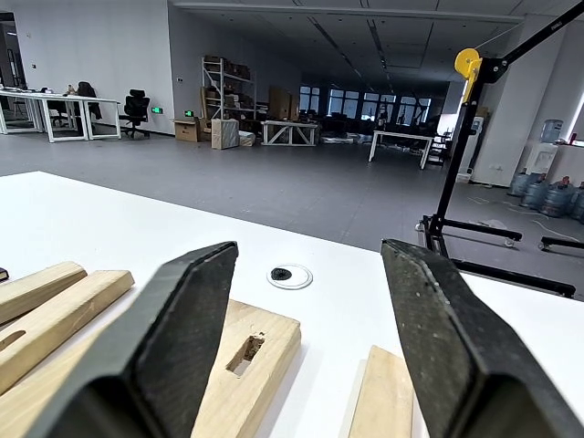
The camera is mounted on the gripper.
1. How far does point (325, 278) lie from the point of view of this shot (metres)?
~0.367m
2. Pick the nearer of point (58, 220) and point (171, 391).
point (171, 391)
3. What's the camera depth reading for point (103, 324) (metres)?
~0.256m
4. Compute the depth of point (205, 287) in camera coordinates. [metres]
~0.076m
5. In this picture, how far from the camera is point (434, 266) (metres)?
~0.071m
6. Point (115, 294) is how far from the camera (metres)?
~0.285m
